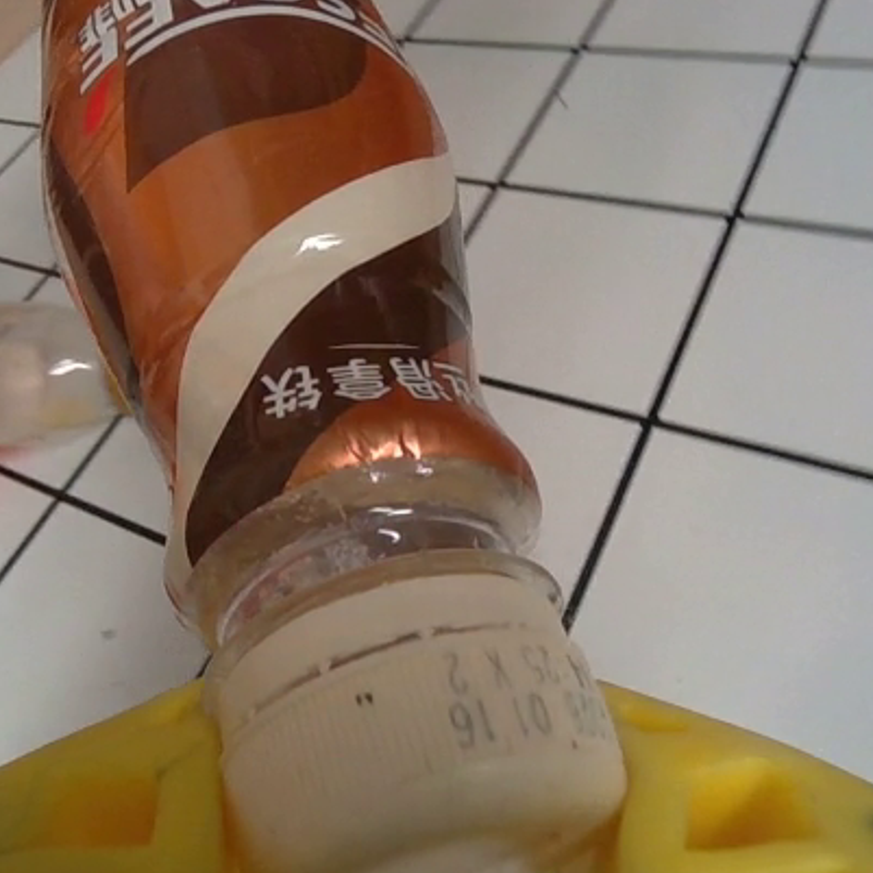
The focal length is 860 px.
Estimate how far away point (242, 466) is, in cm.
8.6
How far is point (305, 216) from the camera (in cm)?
9.4
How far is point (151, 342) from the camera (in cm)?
9.8
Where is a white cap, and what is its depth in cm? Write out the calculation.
Location: (423, 756)
Edges: (231, 808), (598, 692)
Apparent size = √((598 − 231)² + (808 − 692)²) = 385 px
Actual size ≈ 3.3 cm
Depth = focal length × actual size ÷ apparent size = 860 × 3.3 ÷ 385 = 7.4 cm
